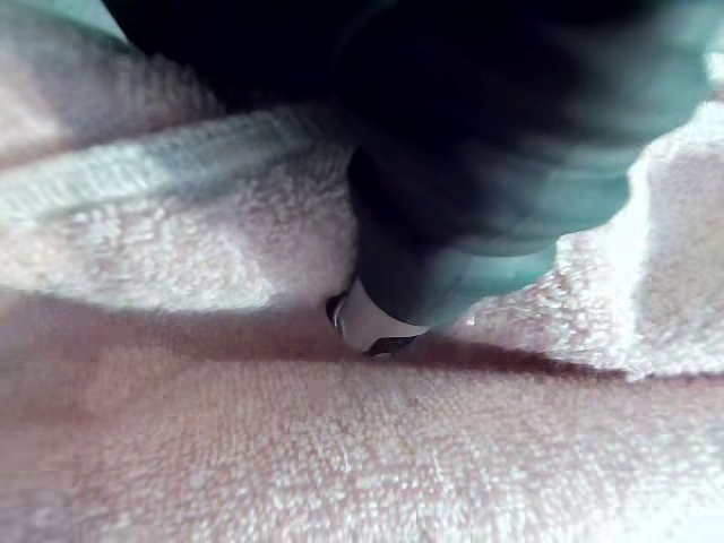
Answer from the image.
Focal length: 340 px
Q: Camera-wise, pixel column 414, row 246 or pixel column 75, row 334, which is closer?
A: pixel column 414, row 246
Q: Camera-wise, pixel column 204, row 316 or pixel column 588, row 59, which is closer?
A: pixel column 588, row 59
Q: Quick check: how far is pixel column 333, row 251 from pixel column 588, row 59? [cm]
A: approx. 6.6 centimeters
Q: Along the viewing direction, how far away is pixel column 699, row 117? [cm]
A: approx. 9.4 centimeters
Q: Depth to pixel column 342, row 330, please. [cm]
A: approx. 9.5 centimeters
